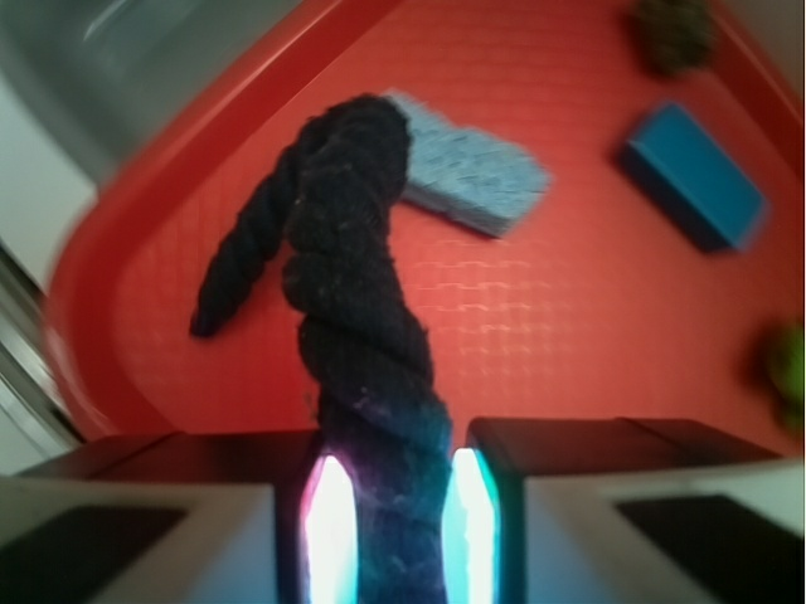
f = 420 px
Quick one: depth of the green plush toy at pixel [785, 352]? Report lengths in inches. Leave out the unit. 5.8
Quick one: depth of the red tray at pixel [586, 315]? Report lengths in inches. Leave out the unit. 6.5
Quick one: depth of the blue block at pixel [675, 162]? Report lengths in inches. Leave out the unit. 6.0
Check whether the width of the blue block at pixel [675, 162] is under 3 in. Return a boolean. True
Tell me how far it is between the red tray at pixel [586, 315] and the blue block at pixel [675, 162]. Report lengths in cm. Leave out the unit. 6.8
